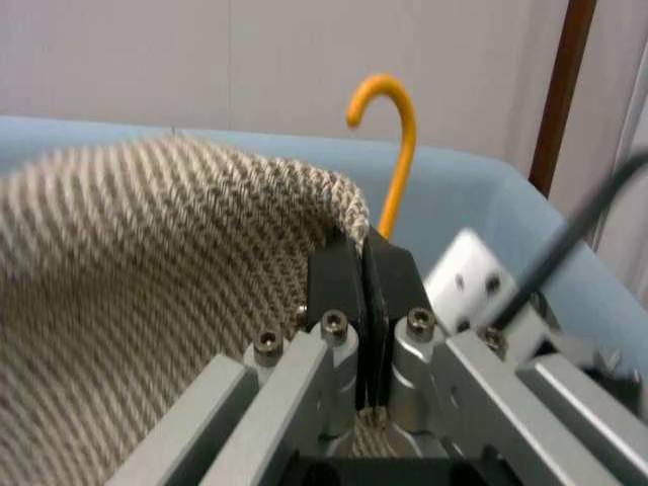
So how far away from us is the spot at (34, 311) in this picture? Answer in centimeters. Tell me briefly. From the viewpoint of this photo, the spot at (34, 311) is 15.1 centimetres away.
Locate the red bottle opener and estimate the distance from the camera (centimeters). The camera can't see the red bottle opener from here.
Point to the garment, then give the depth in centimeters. (151, 274), 15.8 centimetres
